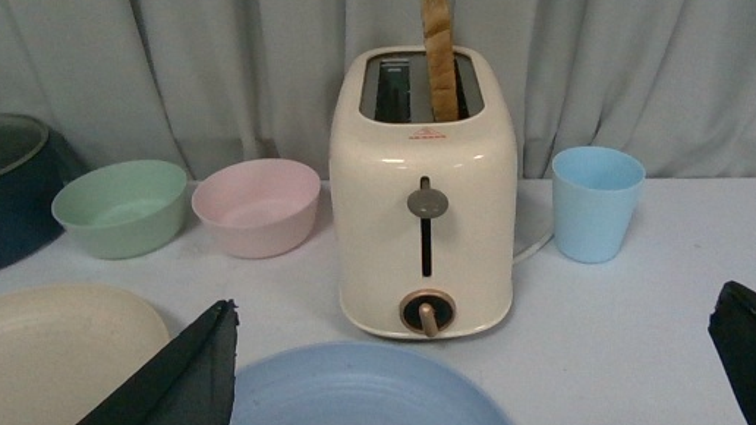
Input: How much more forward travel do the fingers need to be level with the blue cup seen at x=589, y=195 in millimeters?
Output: 317 mm.
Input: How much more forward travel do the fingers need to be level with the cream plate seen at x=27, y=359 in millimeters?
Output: 218 mm.
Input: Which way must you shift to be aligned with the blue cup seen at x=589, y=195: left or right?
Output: Right.
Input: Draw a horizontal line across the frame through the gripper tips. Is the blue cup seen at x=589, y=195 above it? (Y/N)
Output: Y.
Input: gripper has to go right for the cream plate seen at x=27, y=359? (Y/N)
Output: N.
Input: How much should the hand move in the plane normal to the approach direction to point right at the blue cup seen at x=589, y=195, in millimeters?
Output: Right 139 mm, down 178 mm.
